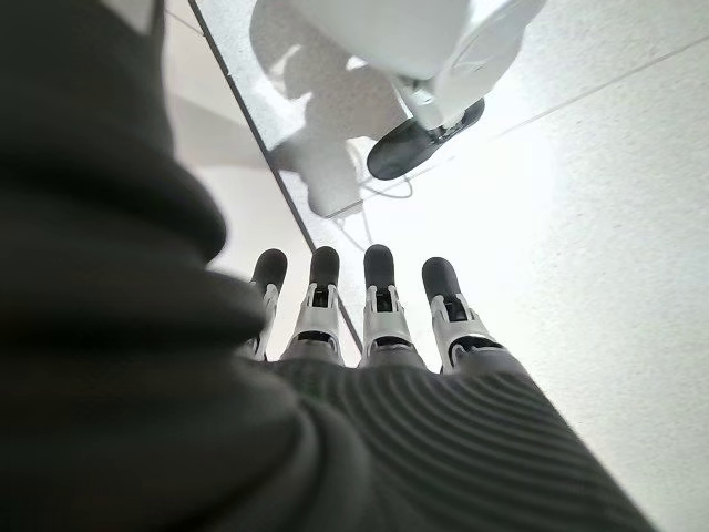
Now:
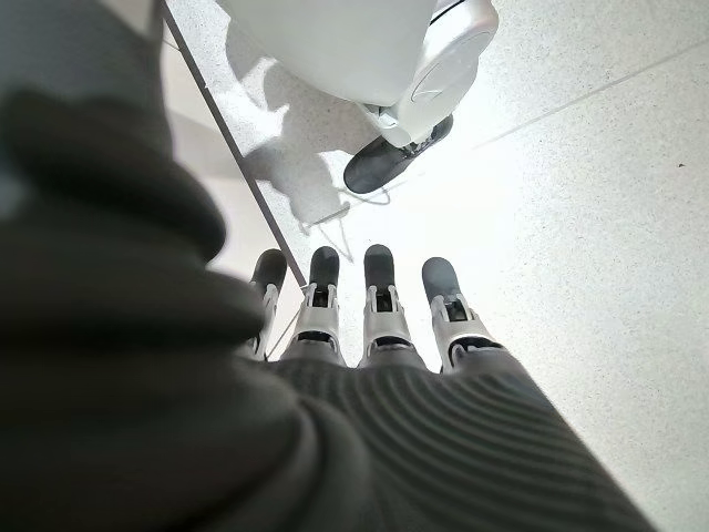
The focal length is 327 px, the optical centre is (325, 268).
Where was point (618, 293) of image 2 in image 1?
[659, 285]
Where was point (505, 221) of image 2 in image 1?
[538, 208]
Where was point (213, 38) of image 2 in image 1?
[236, 24]
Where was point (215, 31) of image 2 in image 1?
[239, 17]
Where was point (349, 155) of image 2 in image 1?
[373, 141]
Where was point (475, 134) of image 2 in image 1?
[508, 116]
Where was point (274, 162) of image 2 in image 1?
[297, 150]
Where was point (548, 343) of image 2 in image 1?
[582, 336]
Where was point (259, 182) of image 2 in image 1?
[282, 171]
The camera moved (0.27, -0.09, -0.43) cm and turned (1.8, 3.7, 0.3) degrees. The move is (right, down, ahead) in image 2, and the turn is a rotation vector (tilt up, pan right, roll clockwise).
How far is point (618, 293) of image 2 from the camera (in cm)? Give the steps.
Same point in image 1: (659, 285)
Lens distortion: small
Without the rotation = (659, 285) rotated by (-1.8, -3.7, -0.3) degrees = (619, 292)
Disparity in x = 619 - 618 = 1 px, too small to triangulate
Depth ≈ 48.5 cm
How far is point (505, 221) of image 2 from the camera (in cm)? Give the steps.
Same point in image 1: (538, 208)
Lens distortion: small
Without the rotation = (538, 208) rotated by (-1.8, -3.7, -0.3) degrees = (508, 220)
Disparity in x = 508 - 505 = 3 px, too small to triangulate
Depth ≈ 48.9 cm
